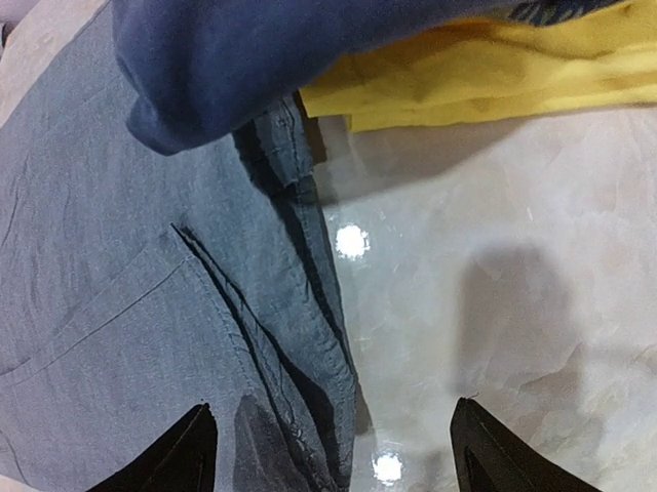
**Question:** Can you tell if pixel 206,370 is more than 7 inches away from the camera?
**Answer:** No

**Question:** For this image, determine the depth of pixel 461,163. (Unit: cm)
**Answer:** ~12 centimetres

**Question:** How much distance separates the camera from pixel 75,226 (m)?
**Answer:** ~0.16 metres

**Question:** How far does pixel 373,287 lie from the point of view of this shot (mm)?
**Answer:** ~122 millimetres

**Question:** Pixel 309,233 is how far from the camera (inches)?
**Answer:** ~5 inches

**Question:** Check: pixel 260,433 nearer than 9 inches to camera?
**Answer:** Yes

